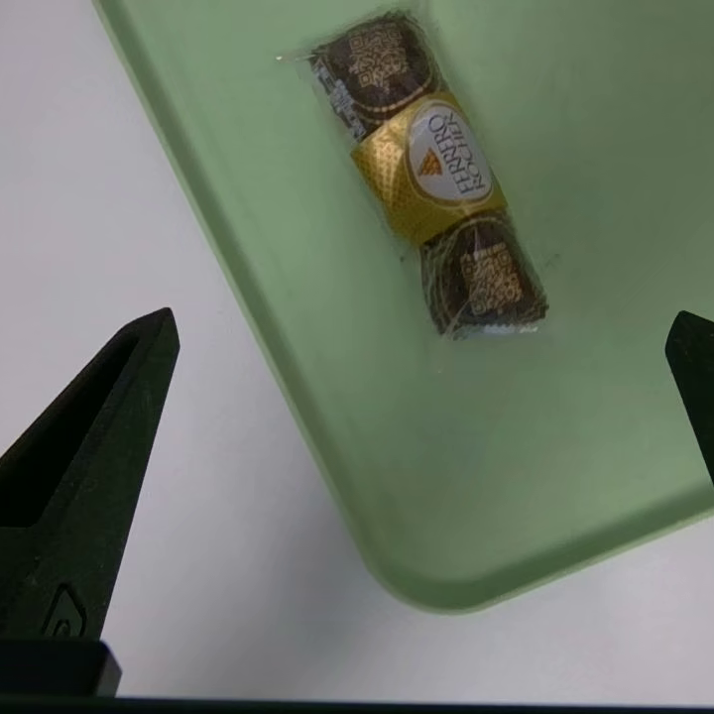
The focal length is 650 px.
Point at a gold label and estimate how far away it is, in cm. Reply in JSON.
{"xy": [418, 160], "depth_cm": 21.4}
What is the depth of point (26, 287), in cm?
27.3
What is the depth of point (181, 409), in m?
0.269
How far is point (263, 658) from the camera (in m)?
0.275
